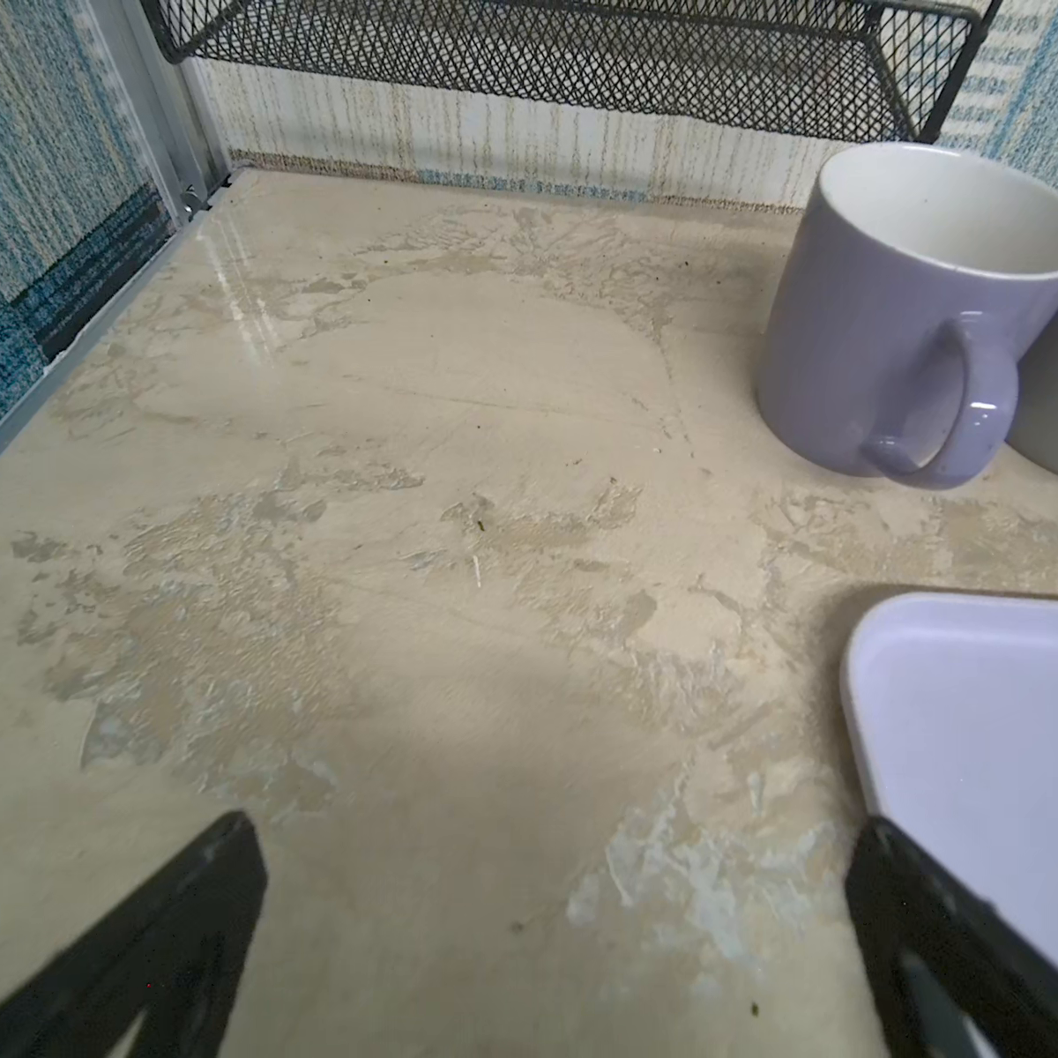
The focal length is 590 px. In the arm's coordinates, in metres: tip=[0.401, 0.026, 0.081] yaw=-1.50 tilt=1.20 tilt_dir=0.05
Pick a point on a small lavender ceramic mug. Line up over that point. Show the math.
Small lavender ceramic mug: pixel (962, 288)
Spot straight below the gripper: (544, 931)
Error right in the picture: about 0.118 m
Error up in the picture: about 0.131 m
Picture right, in the arm's axes = (cos(yaw), sin(yaw)) = (cos(-1.50), sin(-1.50)) = (0.071, -0.997)
Picture up, in the arm's axes = (-sin(yaw), cos(yaw)) = (0.997, 0.071)
Move = error right * picture right + error up * picture up = 0.118 * (0.071, -0.997) + 0.131 * (0.997, 0.071) = (0.139, -0.108) m
Goal = tip + move = (0.401, 0.026) + (0.139, -0.108) = (0.540, -0.082) m
Length of the move = sqrt(0.139^2 + (-0.108)^2) = 0.176 m
Already lined up (within 0.02 m)? 0.176 >= 0.02, so no
